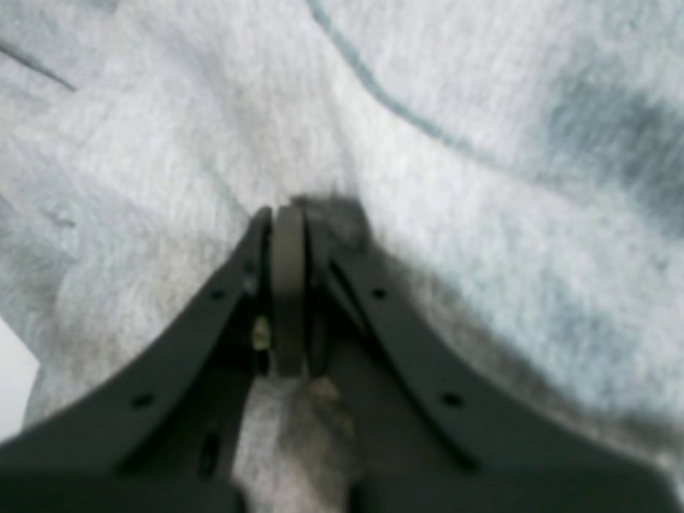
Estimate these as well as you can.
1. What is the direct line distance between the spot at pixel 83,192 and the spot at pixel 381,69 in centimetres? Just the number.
10.8
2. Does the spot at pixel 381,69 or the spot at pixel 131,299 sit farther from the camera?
spot at pixel 131,299
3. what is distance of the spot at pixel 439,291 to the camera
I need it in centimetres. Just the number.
9.8
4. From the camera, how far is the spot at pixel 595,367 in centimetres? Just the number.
9.0
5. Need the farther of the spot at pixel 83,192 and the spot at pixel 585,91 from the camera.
spot at pixel 83,192
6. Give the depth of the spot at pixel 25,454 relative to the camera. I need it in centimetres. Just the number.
4.5
